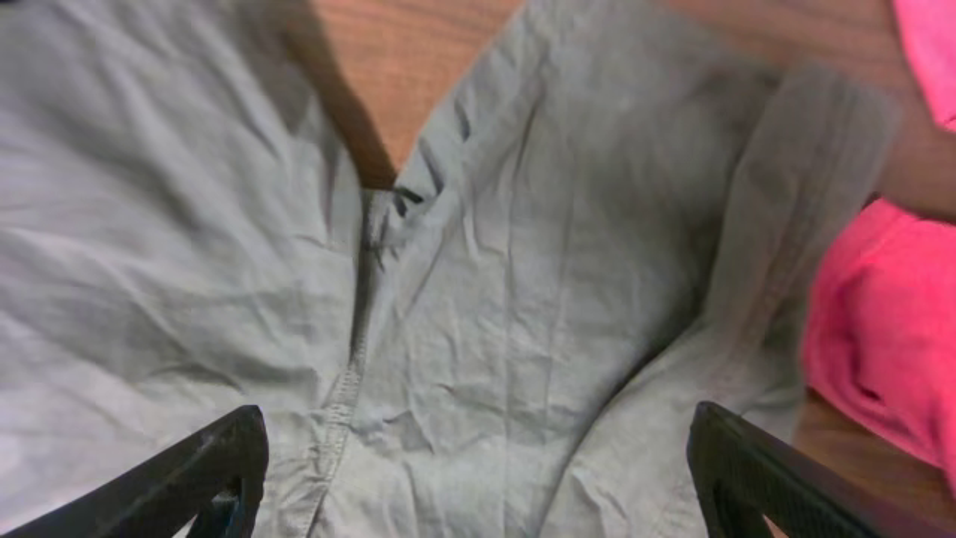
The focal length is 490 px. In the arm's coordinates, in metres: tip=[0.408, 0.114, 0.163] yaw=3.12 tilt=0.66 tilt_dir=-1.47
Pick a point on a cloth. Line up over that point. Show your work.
Cloth: pixel (882, 323)
Spot straight below the gripper: (505, 403)
Offset right in the image ≈ 0.187 m
Offset up in the image ≈ 0.040 m
Image right, in the arm's axes = (cos(yaw), sin(yaw)) = (cos(3.12), sin(3.12)) = (-1.000, 0.022)
Image up, in the arm's axes = (-sin(yaw), cos(yaw)) = (-0.022, -1.000)
Move = offset right × image right + offset up × image up = 0.187 × (-1.000, 0.022) + 0.040 × (-0.022, -1.000) = (-0.188, -0.036) m
Goal = tip + move = (0.408, 0.114) + (-0.188, -0.036) = (0.220, 0.078) m
Length of the move = √((-0.188)² + (-0.036)²) = 0.191 m
Lined up before the move (within 0.02 m)? 0.191 ≥ 0.02, so no
